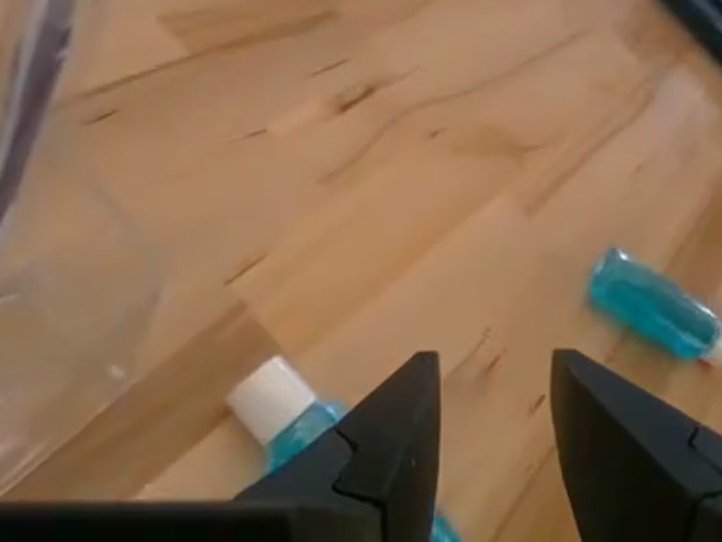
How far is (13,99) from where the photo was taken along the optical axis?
233 millimetres

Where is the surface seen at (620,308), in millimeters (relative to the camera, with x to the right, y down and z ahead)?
(130, 19, 287)

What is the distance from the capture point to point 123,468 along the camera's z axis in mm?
193

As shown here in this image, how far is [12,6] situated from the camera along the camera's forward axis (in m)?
0.250

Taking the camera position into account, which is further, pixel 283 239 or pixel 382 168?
pixel 382 168

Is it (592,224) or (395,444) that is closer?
(395,444)

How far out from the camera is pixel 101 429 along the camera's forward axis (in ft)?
0.642

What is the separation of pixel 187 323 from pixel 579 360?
155mm

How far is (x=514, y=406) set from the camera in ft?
0.826

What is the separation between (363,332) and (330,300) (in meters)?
0.018

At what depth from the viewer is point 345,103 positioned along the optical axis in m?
0.293

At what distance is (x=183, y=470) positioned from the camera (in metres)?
0.198

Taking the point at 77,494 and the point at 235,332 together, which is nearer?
the point at 77,494

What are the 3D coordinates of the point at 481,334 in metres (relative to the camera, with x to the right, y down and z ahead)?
(0.053, 0.028, 0.262)

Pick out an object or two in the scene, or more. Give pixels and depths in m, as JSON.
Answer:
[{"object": "blue white-capped tube", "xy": [285, 412], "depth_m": 0.205}]

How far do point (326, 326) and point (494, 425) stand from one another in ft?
0.262

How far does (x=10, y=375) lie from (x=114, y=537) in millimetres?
180

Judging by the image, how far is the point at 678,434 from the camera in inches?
2.68
